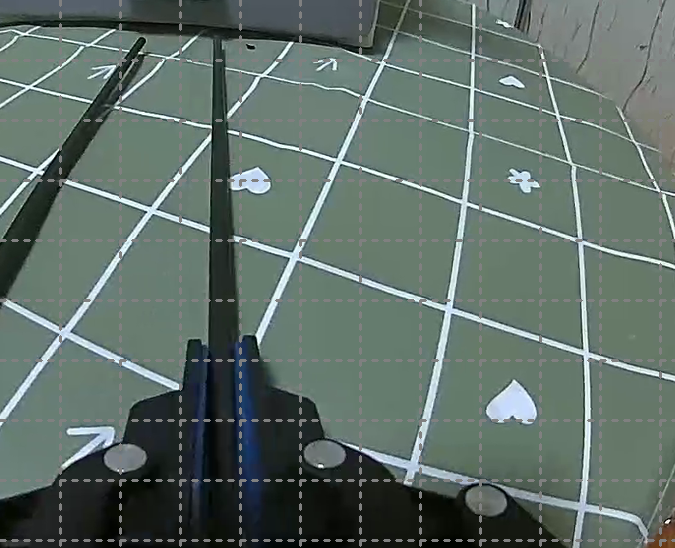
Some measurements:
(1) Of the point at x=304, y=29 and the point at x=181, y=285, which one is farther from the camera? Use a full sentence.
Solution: In this photo, of the point at x=181, y=285 and the point at x=304, y=29, the more distant one is the point at x=304, y=29.
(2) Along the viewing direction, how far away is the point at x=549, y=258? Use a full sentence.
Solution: The distance from the camera to the point at x=549, y=258 is 6.9 in.
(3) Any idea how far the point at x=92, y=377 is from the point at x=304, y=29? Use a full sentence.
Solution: The 3D distance between the point at x=92, y=377 and the point at x=304, y=29 comes to 8.1 in.
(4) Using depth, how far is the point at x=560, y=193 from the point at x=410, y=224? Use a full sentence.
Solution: The segment joining the point at x=560, y=193 and the point at x=410, y=224 has a length of 2.9 in.
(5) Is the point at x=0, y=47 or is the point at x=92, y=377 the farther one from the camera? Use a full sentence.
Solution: Checking the point at x=0, y=47 against the point at x=92, y=377, the farther from the camera turns out to be the point at x=0, y=47.
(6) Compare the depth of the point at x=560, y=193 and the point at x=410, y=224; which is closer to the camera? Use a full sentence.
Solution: Looking at the point at x=560, y=193 and the point at x=410, y=224, what sits nearer the lens is the point at x=410, y=224.
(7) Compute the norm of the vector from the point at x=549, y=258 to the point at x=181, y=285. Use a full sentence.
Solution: The vector from the point at x=549, y=258 to the point at x=181, y=285 has a length of 4.9 in.
